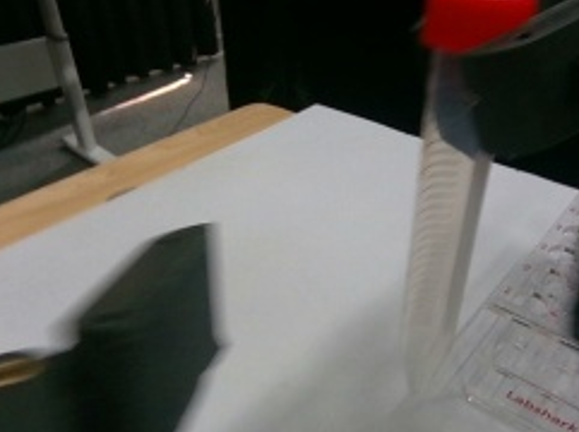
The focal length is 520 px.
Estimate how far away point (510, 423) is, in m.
0.278
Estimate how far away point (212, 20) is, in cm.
249.3
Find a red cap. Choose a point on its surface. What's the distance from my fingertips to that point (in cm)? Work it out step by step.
Where the fingertips would meet: pixel (390, 275), depth ≈ 11.4 cm
Red cap: pixel (479, 8), depth ≈ 10.6 cm
Forward = object depth - fingertip depth = 10.6 - 11.4 = -0.8 cm
Right of the fingertips ≈ 1.8 cm
Down from the fingertips ≈ -5.5 cm
Distance = √(forward² + right² + down²) = √((-0.8)² + 1.8² + (-5.5)²) = 5.8 cm
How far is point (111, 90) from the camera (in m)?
2.238
